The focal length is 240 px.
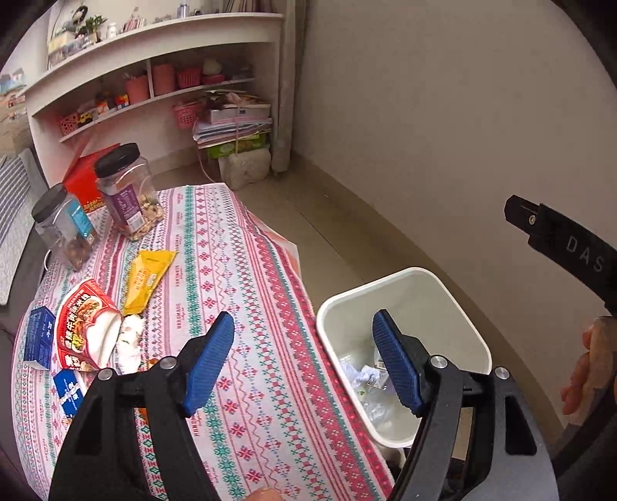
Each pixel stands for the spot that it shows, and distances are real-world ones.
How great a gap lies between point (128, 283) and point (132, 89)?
3.086 feet

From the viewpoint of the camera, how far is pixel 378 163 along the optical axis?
0.686 metres

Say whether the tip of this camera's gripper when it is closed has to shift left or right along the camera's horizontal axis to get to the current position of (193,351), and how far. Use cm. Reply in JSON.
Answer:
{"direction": "left", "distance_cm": 4.1}

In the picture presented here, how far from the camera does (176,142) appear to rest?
1.034m

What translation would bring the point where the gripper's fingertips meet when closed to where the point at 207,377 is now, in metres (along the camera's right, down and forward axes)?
(-0.036, 0.011, -0.055)

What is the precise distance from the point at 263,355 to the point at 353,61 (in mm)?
837

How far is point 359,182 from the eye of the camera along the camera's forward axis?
31.25 inches

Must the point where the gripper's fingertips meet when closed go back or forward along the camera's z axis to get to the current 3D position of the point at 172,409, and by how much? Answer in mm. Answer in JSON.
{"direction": "back", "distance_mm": 81}

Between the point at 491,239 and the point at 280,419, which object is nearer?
the point at 280,419

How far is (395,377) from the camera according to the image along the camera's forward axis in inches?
3.07

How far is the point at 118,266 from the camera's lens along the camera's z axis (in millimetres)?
332

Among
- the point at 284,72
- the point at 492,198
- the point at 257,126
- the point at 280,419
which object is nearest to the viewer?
the point at 280,419

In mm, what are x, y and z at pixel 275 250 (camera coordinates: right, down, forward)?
(-47, -7, 387)

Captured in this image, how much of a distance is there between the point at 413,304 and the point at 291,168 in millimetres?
886

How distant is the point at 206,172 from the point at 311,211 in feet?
1.710

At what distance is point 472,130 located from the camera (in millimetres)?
384

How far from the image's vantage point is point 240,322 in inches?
11.42

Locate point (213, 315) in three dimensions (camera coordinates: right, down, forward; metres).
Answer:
(-0.120, 0.080, 0.293)

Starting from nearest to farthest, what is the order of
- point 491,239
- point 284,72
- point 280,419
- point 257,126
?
point 280,419 → point 491,239 → point 284,72 → point 257,126

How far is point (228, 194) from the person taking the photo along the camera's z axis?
1.677 feet

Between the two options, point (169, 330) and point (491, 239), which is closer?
point (169, 330)

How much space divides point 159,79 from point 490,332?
1.513 meters

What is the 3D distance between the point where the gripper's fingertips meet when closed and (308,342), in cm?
16.3

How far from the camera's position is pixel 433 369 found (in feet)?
0.216

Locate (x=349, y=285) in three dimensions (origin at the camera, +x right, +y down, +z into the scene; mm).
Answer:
(131, 86, 667)

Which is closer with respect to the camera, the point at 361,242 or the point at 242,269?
the point at 242,269

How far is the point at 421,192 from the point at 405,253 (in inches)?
8.22
